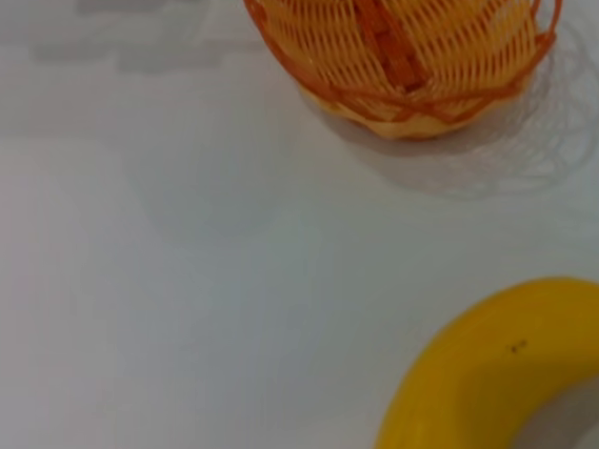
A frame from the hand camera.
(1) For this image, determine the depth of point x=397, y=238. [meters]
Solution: 0.254m
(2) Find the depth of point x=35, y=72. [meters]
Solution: 0.356m
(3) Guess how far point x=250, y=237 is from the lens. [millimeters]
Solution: 267mm
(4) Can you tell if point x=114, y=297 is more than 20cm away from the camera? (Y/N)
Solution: Y
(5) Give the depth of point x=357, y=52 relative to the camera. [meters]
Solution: 0.310m
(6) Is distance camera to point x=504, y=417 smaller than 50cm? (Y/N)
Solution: Y
